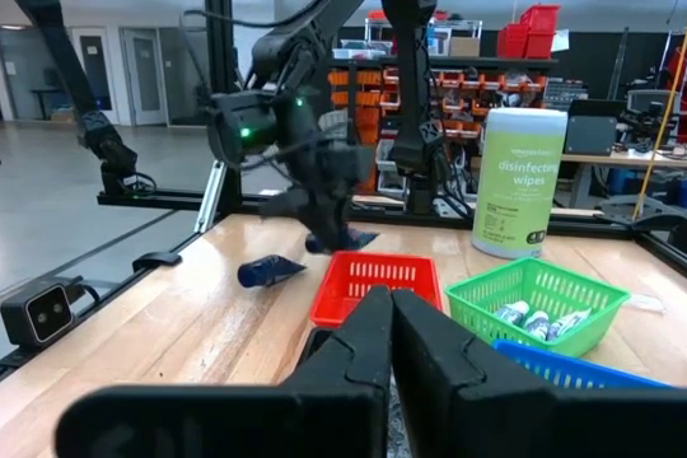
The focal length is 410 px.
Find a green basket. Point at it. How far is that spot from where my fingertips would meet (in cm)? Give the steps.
Where the fingertips would meet: pixel (385, 304), depth ≈ 10.9 cm
Green basket: pixel (557, 291), depth ≈ 46.3 cm
Ahead = object depth - fingertip depth = 46.3 - 10.9 = 35.4 cm
Right of the fingertips ≈ 22.9 cm
Down from the fingertips ≈ 4.7 cm
Straight-line distance = sqrt(ahead^2 + right^2 + down^2) = sqrt(35.4^2 + 22.9^2 + 4.7^2) = 42.4 cm
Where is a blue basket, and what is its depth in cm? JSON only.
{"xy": [569, 373], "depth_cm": 29.6}
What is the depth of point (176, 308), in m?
0.469
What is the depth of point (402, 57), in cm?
63.4
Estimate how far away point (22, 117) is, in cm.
476.4
